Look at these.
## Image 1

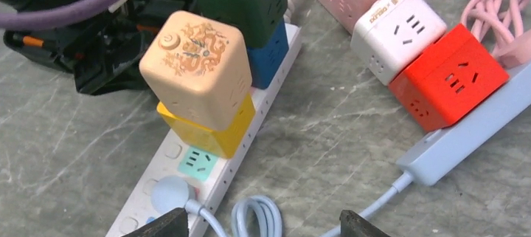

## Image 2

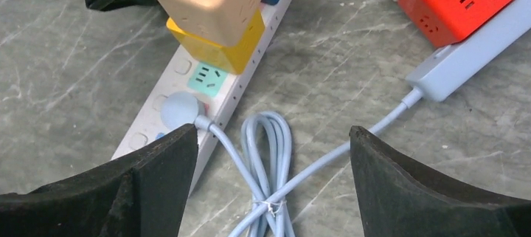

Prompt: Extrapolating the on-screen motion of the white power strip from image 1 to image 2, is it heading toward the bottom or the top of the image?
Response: The top

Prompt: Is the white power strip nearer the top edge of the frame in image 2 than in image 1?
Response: Yes

